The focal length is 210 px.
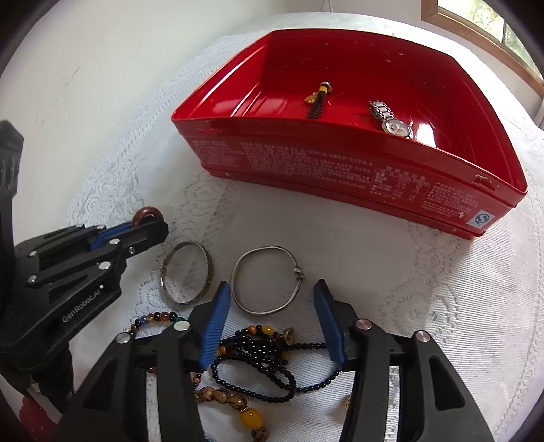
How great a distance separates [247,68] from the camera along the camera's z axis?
0.181 metres

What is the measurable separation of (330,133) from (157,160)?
214 millimetres

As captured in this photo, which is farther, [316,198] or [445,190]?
[316,198]

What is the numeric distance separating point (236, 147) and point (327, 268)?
0.097 meters

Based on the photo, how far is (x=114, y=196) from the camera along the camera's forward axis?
0.719 ft

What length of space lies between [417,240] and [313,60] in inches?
10.45

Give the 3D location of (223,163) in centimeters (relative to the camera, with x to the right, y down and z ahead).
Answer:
(-3.7, -5.3, 15.2)

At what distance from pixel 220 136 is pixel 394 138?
101 mm

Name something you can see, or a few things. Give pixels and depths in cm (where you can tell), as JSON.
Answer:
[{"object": "watch", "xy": [390, 119], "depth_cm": 15.0}, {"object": "thin silver bracelet", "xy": [268, 280]}, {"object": "engraved silver bangle", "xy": [187, 277]}, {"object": "brown bangle", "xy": [146, 213]}, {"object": "black cord charm", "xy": [318, 100]}]

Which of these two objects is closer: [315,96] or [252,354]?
[252,354]

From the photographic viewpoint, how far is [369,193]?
119mm

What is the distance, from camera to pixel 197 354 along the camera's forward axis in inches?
2.55

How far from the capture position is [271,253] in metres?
0.138

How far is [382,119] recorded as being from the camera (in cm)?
15.5

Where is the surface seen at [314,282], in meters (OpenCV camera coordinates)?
(0.027, 0.031, 0.124)

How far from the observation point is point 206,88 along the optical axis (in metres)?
0.144

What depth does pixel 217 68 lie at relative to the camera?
12.15 inches
